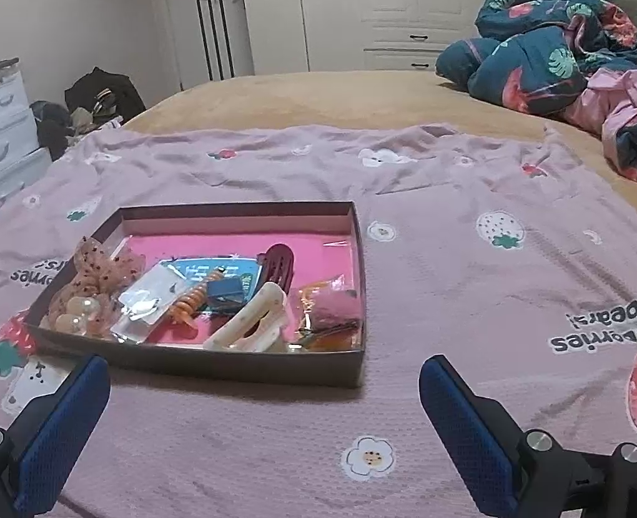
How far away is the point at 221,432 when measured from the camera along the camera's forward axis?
0.787 ft

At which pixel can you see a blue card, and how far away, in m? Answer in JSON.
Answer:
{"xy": [202, 268], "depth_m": 0.396}

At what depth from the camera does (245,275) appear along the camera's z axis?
1.266 ft

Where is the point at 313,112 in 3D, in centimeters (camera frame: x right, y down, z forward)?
(-0.5, -38.2, 95.7)

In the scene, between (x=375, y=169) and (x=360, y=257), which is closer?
(x=360, y=257)

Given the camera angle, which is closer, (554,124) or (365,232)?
(365,232)

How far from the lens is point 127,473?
0.204 m

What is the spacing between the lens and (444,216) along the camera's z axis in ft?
1.487

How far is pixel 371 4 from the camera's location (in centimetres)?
219.9

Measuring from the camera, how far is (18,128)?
1.187 m

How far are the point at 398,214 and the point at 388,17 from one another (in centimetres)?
242.1

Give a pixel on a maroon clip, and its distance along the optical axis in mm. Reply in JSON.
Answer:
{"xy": [278, 264], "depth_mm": 381}

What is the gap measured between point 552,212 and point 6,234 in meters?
0.810

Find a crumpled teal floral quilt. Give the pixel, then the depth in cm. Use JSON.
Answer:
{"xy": [549, 55], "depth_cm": 86.3}

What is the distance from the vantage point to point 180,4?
2683 millimetres

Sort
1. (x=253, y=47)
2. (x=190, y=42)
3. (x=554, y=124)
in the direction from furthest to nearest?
(x=190, y=42)
(x=253, y=47)
(x=554, y=124)

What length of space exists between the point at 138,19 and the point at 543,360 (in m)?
3.487

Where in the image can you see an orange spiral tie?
(192, 303)

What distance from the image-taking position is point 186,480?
0.678 ft

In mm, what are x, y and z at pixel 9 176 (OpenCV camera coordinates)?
(-1250, -340, 1163)

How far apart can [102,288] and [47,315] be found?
6.6 centimetres
